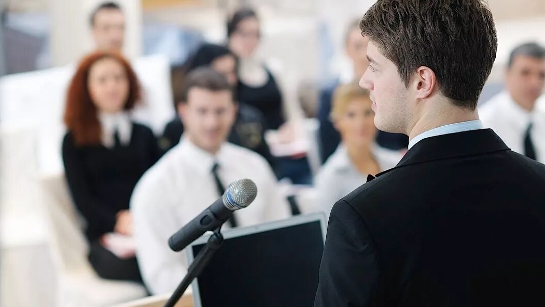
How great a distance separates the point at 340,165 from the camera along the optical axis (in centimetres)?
291

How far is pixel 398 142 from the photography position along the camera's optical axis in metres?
3.71

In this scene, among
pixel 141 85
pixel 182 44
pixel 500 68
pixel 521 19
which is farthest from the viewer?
pixel 182 44

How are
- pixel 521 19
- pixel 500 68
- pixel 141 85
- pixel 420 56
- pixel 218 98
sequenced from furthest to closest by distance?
pixel 521 19 → pixel 500 68 → pixel 141 85 → pixel 218 98 → pixel 420 56

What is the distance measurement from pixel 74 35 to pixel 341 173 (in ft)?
9.75

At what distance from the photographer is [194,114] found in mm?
2909

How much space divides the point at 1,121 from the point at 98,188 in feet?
3.48

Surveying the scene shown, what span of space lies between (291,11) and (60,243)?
15.8 ft

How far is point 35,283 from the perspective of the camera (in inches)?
131

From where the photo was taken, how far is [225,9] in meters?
7.97

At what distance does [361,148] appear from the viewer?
2979mm

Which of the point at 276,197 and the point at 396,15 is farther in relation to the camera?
the point at 276,197

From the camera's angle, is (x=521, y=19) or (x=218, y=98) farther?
(x=521, y=19)

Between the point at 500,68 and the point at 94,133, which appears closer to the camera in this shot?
the point at 94,133

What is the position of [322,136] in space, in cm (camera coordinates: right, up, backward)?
(22, 7, -373)

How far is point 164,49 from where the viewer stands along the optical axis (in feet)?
23.4

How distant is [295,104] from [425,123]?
3.58 m

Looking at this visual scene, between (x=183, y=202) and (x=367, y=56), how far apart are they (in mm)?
1712

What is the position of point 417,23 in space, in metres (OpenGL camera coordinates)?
(0.18, 0.16, -1.06)

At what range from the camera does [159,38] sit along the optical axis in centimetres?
723

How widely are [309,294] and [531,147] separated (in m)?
1.92

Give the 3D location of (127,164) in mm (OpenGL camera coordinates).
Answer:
(-572, -43, -3371)

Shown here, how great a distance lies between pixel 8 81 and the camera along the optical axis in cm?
432
